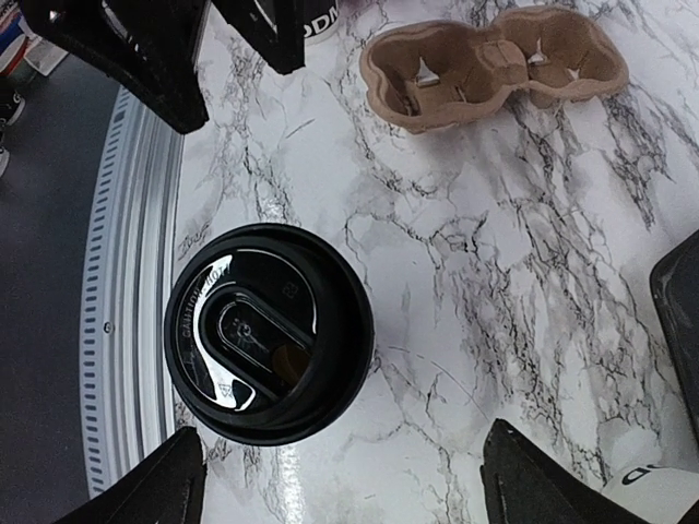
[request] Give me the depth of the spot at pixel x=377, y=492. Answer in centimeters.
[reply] roughly 21.7 cm
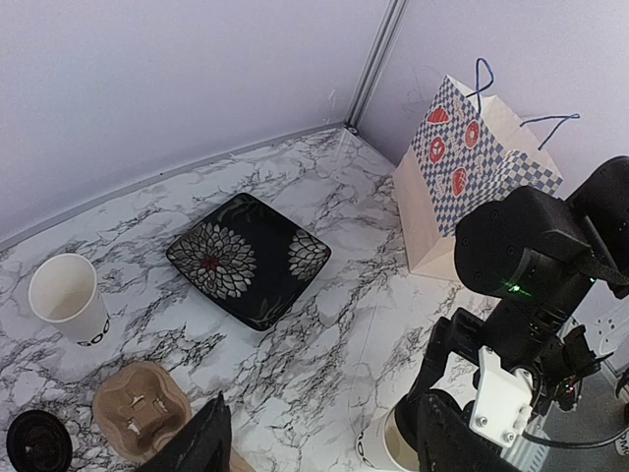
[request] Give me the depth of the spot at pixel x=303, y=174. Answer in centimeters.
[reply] roughly 67.4 cm
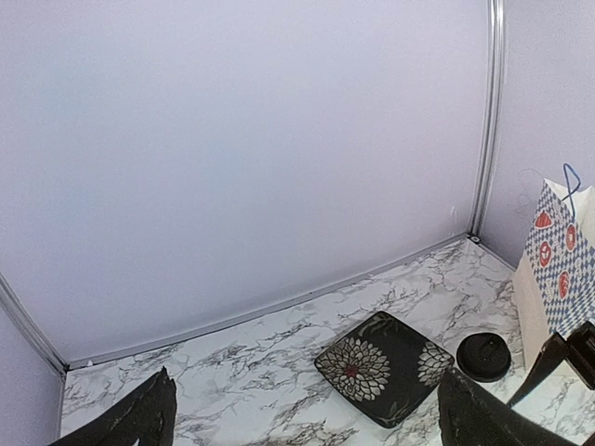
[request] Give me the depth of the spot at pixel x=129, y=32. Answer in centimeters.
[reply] roughly 36.7 cm
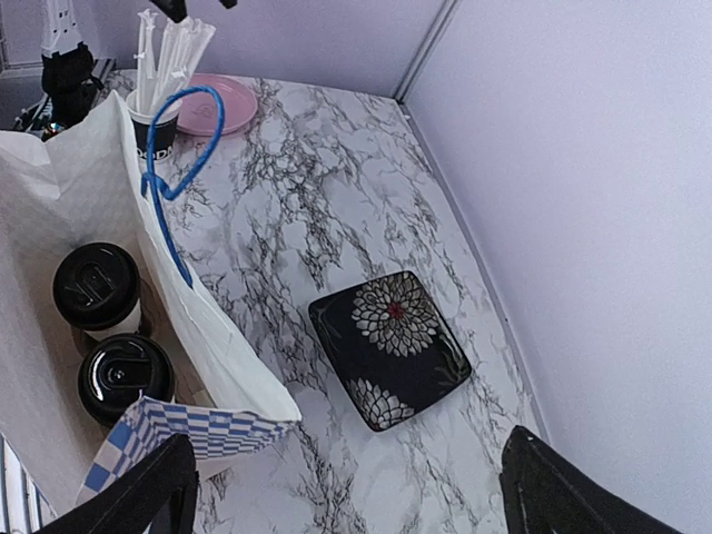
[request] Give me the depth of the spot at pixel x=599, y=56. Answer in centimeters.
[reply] roughly 45.4 cm
